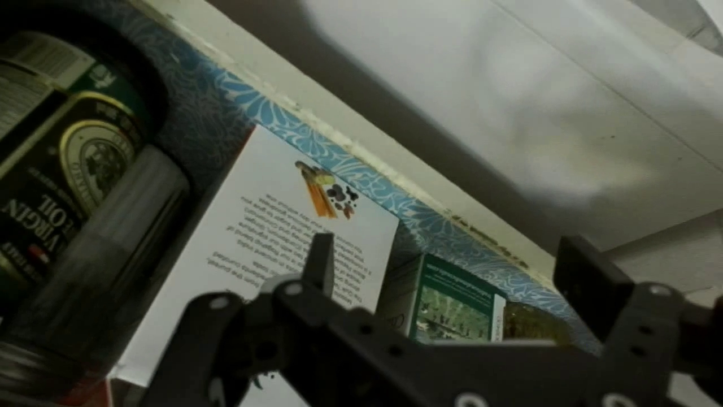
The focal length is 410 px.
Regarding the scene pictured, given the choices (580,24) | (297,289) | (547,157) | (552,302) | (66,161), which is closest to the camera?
(297,289)

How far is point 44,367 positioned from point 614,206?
385 millimetres

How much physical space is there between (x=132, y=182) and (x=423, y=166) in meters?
0.16

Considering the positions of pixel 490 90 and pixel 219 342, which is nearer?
pixel 219 342

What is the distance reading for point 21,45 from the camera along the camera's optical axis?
159 millimetres

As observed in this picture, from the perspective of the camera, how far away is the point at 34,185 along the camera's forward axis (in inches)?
5.88

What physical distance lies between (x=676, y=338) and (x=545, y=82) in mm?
210

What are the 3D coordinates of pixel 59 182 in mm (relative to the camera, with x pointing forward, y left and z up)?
(157, 116, 8)

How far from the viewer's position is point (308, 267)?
130 mm

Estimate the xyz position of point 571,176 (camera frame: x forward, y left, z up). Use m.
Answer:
(0.323, -0.161, 0.023)

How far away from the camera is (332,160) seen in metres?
0.22

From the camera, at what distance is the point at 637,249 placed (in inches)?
14.79

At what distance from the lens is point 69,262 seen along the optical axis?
0.19 metres

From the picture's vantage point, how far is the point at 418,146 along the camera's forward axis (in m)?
0.34

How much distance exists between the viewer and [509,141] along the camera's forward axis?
310 millimetres

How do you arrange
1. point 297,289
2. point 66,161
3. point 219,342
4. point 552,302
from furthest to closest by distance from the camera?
1. point 552,302
2. point 66,161
3. point 297,289
4. point 219,342

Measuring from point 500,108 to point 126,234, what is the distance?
246 millimetres

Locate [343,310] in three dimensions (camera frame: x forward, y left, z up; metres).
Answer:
(0.099, 0.005, -0.025)

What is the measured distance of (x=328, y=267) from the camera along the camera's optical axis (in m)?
0.13

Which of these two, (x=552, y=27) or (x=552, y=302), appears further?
(x=552, y=302)

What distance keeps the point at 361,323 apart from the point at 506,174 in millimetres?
278

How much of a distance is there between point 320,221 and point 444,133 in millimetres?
151

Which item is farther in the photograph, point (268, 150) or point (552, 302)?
point (552, 302)
